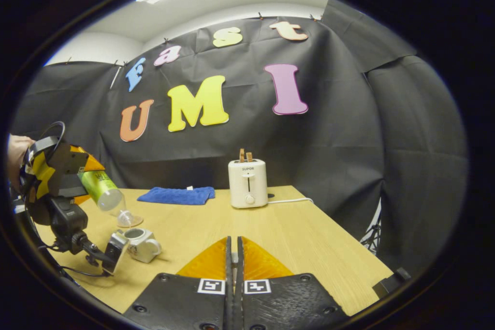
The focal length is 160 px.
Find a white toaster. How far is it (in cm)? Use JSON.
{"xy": [247, 172], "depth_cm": 50.5}
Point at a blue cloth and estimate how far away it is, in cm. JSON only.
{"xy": [176, 196], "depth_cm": 67.2}
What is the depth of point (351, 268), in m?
0.161
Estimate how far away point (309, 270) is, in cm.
18.9
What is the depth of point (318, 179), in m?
0.706
